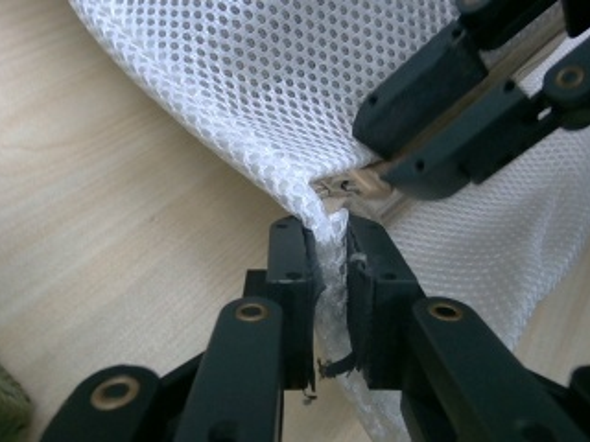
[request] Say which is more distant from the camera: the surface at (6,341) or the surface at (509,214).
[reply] The surface at (509,214)
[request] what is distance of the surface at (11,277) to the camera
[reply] 14 cm
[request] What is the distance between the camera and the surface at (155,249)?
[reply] 15 cm
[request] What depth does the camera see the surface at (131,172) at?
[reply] 17 cm
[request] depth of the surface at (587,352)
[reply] 16 cm
